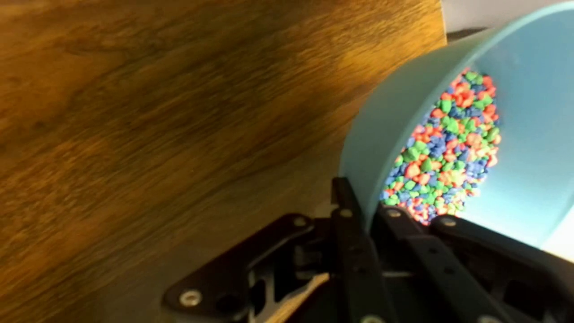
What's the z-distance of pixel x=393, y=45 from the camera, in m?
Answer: 0.27 m
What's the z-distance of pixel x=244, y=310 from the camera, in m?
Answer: 0.09 m
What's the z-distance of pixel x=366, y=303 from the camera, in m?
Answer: 0.07 m
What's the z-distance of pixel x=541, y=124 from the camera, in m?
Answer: 0.21 m
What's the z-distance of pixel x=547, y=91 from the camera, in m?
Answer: 0.20 m
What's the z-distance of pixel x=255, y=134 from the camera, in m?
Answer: 0.21 m
